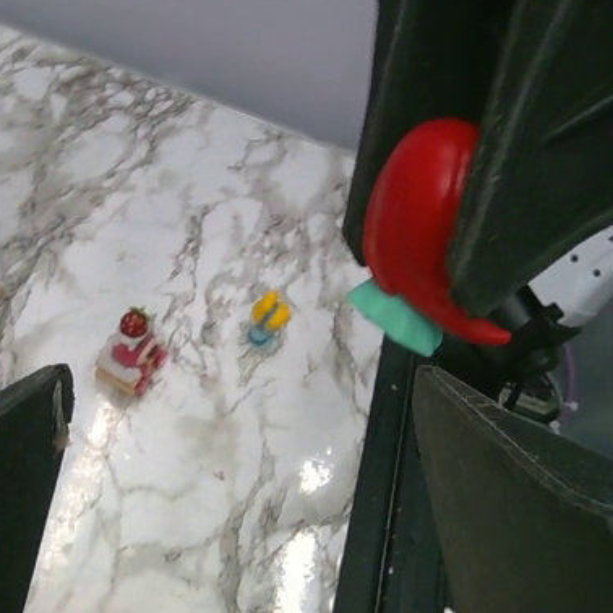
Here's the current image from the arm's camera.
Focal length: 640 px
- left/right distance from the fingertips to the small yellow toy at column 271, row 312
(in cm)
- Right by 1.0 cm.
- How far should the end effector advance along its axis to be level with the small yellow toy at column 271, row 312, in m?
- 0.255 m.
